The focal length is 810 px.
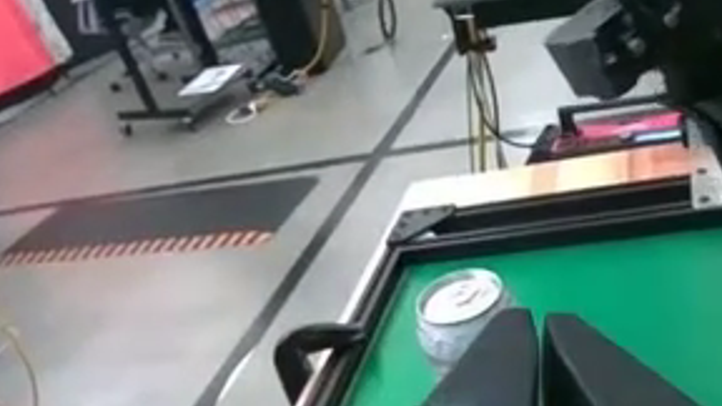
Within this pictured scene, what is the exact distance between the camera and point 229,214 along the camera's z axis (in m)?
3.260

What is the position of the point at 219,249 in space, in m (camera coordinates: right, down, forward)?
(-0.495, 0.167, 3.003)

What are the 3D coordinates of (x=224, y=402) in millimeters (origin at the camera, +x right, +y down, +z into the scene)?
(-343, 515, 2154)

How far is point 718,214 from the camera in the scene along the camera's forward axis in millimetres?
664

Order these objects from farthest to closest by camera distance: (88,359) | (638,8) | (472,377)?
(88,359), (638,8), (472,377)

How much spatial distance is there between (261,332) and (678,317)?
1.906 metres

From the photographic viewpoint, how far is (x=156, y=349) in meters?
2.511

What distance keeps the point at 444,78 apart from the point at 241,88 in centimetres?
125.1

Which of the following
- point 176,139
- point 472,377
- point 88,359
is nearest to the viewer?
point 472,377

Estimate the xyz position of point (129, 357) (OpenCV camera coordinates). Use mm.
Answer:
(-679, 460, 2521)

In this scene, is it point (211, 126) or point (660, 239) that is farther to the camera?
point (211, 126)

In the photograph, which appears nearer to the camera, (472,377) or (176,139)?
(472,377)

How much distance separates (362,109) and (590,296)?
3257mm

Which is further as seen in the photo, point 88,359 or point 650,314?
point 88,359

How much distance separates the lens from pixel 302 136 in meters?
3.758

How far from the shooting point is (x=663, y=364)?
0.548 meters

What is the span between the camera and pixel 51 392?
8.175 feet

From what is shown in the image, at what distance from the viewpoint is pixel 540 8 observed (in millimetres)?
1069

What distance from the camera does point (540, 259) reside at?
2.348 ft

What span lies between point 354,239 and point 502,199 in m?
1.913

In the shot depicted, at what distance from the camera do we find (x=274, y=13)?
4.498 meters

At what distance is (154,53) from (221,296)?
2693 mm

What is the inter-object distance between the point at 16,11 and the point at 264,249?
3.342 m
